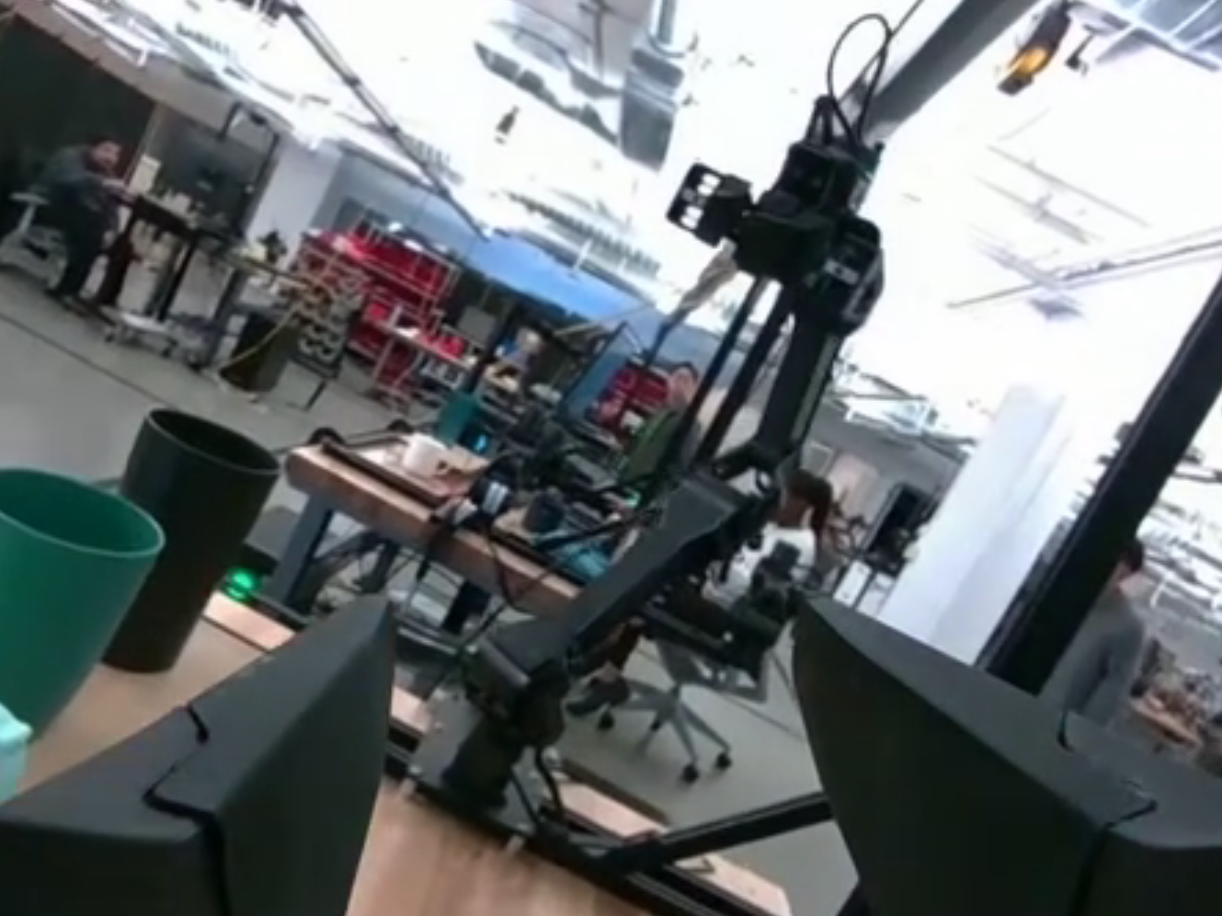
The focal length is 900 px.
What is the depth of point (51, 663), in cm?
37.1
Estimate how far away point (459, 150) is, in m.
5.509
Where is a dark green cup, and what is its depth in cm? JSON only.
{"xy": [62, 544], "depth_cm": 34.7}
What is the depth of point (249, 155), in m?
5.453
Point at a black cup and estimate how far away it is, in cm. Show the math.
Pixel: (202, 475)
Opposite edges: (105, 661), (222, 427)
Size in the image = √((222 − 105)² + (661 − 427)²) = 262 px
Real size ≈ 14.1 cm
Distance from the camera = focal length × real size ÷ size in the image = 900 × 14.1 ÷ 262 = 48.4 cm
